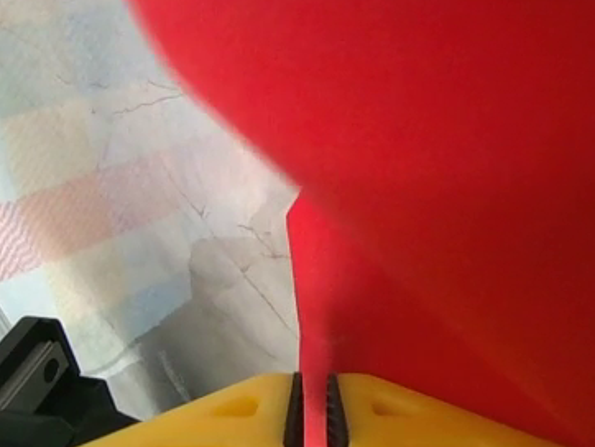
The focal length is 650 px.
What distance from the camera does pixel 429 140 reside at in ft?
0.214

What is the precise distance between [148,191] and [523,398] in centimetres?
9.8

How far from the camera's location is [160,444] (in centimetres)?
7.2

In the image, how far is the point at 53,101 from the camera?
0.595 feet

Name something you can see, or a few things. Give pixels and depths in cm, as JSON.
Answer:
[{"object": "paper", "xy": [526, 61], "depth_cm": 5.3}]

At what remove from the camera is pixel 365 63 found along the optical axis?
0.225 feet

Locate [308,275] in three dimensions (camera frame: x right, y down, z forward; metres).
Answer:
(0.002, 0.007, 0.094)

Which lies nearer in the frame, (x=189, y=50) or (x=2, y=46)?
(x=189, y=50)

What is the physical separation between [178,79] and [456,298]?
0.210ft

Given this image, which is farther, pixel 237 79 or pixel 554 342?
pixel 237 79

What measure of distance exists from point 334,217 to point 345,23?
0.025 m

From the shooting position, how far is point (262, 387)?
0.279ft

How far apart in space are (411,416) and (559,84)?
0.043m

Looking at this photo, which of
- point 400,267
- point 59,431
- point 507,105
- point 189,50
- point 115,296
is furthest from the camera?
point 115,296

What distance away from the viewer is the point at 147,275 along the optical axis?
0.550 ft

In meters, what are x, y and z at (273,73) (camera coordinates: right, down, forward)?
(-0.003, -0.020, 0.083)

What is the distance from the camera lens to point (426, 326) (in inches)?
3.05

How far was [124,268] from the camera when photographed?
0.184 metres
